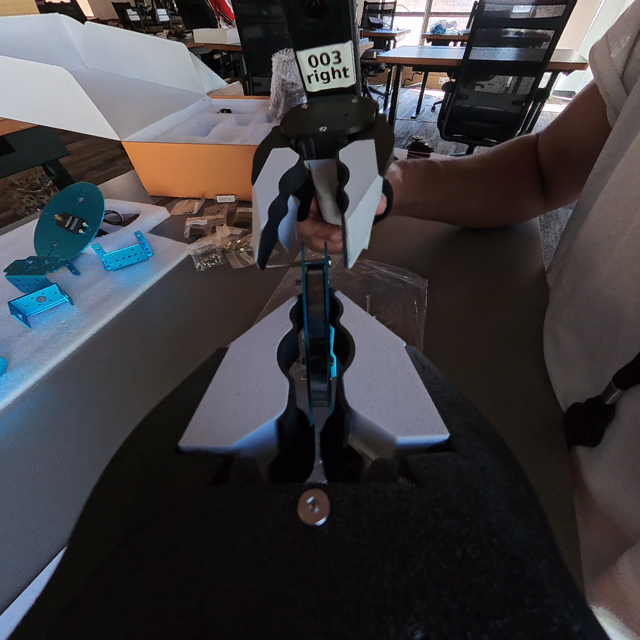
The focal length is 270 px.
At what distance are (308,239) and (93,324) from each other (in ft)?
0.90

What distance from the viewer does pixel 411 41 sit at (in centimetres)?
417.0

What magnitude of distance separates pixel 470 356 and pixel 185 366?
27.5cm

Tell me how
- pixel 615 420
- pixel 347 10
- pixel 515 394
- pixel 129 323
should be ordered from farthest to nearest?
1. pixel 129 323
2. pixel 515 394
3. pixel 615 420
4. pixel 347 10

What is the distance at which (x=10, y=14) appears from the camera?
0.77 meters

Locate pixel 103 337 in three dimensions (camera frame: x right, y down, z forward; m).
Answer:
(-0.224, 0.018, 0.278)

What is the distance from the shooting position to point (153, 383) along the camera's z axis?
24.4 cm

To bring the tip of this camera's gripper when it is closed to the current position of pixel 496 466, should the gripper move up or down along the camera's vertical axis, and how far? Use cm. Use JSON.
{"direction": "down", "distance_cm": 4.7}

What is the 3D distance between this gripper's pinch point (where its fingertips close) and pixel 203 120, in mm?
642

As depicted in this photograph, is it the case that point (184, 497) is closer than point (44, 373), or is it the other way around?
point (184, 497)

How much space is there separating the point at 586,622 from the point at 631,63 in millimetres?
396

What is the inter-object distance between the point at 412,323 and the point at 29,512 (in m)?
0.34

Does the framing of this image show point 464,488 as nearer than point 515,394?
Yes

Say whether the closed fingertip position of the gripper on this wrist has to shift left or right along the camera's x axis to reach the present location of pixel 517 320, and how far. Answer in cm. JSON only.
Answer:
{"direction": "right", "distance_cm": 21.4}

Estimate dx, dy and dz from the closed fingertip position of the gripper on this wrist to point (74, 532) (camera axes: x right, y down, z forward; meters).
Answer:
(-0.046, 0.054, -0.102)

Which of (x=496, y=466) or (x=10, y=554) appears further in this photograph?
(x=10, y=554)

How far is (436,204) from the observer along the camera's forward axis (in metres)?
0.32

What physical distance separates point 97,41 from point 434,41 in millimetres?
3786

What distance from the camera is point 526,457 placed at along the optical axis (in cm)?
20.4

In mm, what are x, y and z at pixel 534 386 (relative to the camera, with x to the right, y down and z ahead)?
(193, 60, 242)

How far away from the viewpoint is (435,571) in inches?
1.66

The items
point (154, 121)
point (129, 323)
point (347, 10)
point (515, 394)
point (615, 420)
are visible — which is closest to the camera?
point (347, 10)

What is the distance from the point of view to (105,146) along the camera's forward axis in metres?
2.80

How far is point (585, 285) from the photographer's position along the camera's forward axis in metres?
0.24

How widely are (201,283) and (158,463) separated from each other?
30.3cm

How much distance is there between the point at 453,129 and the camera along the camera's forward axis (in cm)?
188.4

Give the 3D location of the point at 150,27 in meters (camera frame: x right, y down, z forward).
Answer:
(-2.485, -4.302, 3.945)
